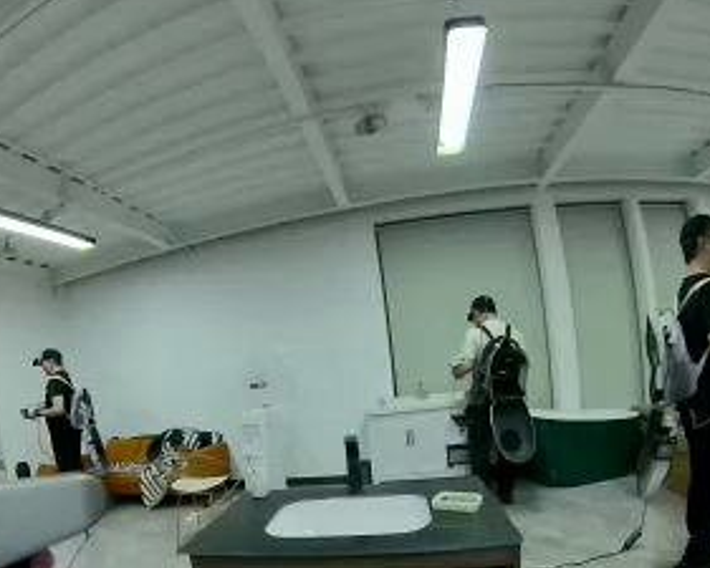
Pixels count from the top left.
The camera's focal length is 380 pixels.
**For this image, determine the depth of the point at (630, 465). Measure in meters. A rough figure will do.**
2.60

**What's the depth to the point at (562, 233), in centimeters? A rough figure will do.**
368

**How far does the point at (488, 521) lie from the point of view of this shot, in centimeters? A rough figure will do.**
75

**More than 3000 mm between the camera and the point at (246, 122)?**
No

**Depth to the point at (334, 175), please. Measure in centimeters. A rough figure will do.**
315

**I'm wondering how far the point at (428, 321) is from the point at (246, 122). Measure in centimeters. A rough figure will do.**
232

